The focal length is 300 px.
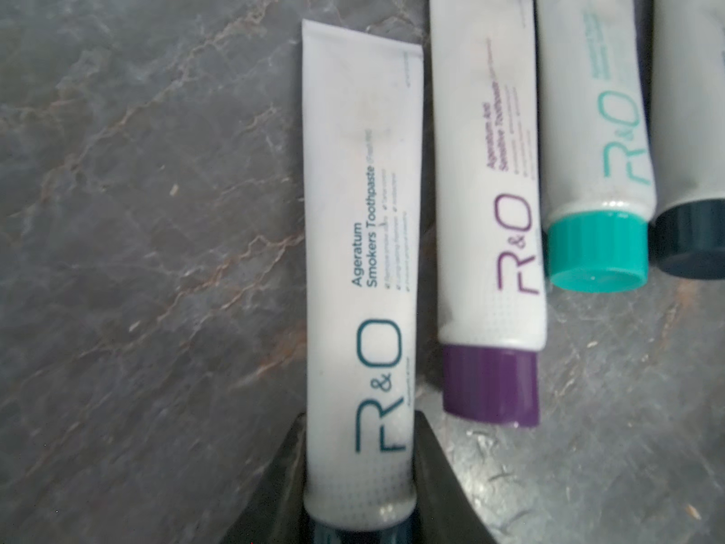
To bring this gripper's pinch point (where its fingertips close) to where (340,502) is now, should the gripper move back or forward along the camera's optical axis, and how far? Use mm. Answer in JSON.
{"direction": "back", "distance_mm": 25}

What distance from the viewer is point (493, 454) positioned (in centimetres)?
10.8

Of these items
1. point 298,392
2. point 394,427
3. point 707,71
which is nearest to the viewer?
point 394,427

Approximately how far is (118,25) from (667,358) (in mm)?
242

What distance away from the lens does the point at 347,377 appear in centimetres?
7.9

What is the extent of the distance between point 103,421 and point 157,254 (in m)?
0.048

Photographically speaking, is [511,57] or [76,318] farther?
[511,57]

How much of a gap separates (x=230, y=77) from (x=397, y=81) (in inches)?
2.42

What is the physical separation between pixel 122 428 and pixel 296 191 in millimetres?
87

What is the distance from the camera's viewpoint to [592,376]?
11.9 centimetres

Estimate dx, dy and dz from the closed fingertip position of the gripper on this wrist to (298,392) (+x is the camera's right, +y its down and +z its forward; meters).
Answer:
(-0.019, -0.012, 0.003)

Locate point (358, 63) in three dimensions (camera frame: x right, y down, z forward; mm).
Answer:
(-2, -72, 111)

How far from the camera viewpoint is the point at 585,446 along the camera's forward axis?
0.114 m

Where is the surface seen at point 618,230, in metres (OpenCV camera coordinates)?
(0.081, -0.013, 0.098)

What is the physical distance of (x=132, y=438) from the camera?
0.293 feet

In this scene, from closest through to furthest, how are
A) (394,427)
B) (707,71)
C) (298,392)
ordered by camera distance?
(394,427), (298,392), (707,71)

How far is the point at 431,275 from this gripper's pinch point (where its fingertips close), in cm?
5.7

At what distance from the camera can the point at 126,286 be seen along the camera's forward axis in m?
0.094

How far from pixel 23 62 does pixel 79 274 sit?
7.3 centimetres

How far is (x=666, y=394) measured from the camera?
123 millimetres

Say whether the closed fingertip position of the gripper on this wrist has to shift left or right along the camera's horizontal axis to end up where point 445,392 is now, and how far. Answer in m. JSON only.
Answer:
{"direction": "right", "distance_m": 0.028}

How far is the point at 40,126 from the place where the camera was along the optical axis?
0.317 feet

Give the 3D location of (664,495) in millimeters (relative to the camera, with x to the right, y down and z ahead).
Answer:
(112, 78, 117)

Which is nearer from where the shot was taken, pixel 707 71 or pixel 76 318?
pixel 76 318

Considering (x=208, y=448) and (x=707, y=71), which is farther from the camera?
(x=707, y=71)

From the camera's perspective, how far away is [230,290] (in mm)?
99

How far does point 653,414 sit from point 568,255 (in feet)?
0.243
